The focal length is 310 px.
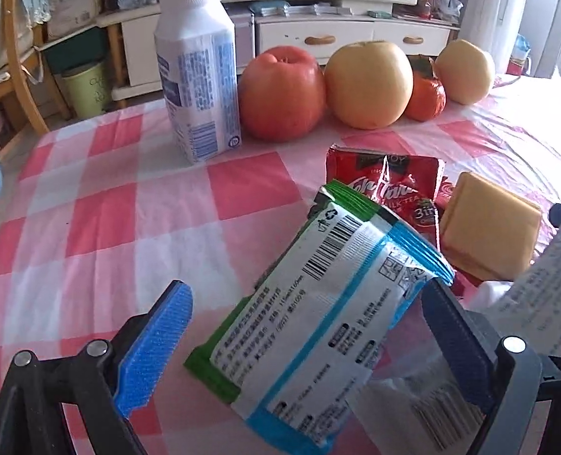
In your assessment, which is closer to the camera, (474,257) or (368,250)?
(368,250)

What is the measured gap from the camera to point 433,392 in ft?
0.277

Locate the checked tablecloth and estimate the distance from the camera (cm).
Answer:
[109,218], 18.6 cm

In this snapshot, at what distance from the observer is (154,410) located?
0.113 m

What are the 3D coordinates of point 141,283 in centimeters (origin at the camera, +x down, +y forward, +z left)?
(3.2, 15.6, 7.8)

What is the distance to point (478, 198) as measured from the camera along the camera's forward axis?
14.6cm

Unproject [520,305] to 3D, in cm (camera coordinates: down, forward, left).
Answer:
(3.3, 8.7, -9.1)

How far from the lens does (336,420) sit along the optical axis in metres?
0.098

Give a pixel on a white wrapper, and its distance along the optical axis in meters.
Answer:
(555, 293), 0.085 meters

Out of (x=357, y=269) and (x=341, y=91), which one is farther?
(x=341, y=91)

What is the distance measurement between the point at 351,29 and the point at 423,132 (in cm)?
120.1

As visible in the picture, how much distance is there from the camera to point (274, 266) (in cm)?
12.5

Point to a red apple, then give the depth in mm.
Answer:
[280, 95], 200 mm

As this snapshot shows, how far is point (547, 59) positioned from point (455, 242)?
2.494 meters

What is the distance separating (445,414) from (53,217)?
26.4cm

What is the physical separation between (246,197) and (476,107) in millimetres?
303

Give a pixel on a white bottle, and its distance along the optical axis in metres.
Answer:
(198,69), 0.165 metres

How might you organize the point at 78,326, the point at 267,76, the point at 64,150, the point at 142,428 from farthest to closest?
the point at 64,150, the point at 267,76, the point at 78,326, the point at 142,428

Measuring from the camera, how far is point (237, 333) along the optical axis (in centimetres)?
11.7

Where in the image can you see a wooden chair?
(15,69)

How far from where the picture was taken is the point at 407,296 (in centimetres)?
10.6

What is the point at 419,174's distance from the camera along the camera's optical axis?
17.0cm
